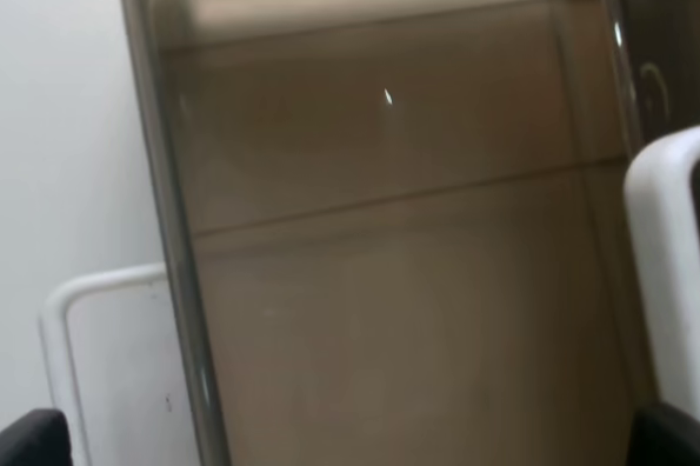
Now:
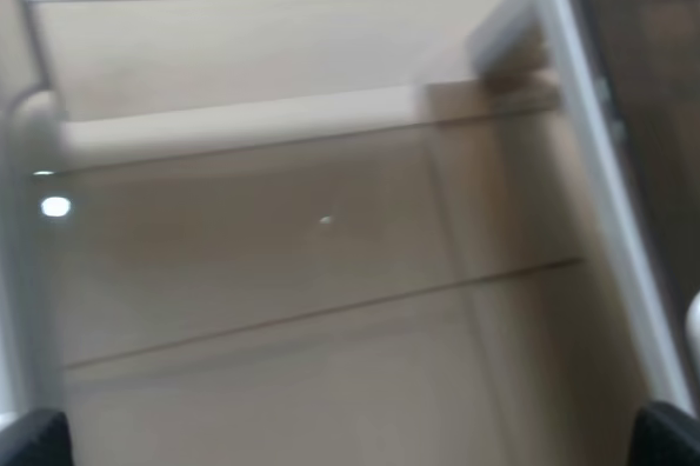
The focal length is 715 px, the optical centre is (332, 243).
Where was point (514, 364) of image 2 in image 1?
[635, 249]
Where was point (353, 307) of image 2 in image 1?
[471, 188]
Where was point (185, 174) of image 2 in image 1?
[307, 51]
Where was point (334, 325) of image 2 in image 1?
[452, 205]
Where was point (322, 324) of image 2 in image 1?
[441, 203]
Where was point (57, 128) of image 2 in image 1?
[189, 2]
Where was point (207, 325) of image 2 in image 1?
[329, 201]
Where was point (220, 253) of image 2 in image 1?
[341, 131]
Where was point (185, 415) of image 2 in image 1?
[309, 286]
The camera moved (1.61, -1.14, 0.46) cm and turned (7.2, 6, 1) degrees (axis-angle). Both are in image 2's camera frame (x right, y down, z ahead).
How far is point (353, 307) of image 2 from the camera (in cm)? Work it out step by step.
Same point in image 1: (471, 188)
Lens distortion: small
Without the rotation = (471, 188) rotated by (-7.2, -6, -1) degrees = (394, 276)
Parallax in x = 394 - 353 = 41 px
Pixels from centre = 394 - 332 = 62 px
Depth = (focal length · move right - pixels from centre · move ahead) / parallax = (715 · 1.61 - 62 · 0.46) / 41 = (1151.15 - 28.52) / 41 = 1122.63 / 41 = 27.4 cm
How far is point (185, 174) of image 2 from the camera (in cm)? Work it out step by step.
Same point in image 1: (307, 51)
Lens distortion: small
Without the rotation = (307, 51) rotated by (-7.2, -6, -1) degrees = (230, 145)
Parallax in x = 230 - 185 = 45 px
Pixels from centre = 230 - 332 = -102 px
Depth = (focal length · move right - pixels from centre · move ahead) / parallax = (715 · 1.61 - (-102) · 0.46) / 45 = (1151.15 - (-46.92)) / 45 = 1198.07 / 45 = 26.6 cm
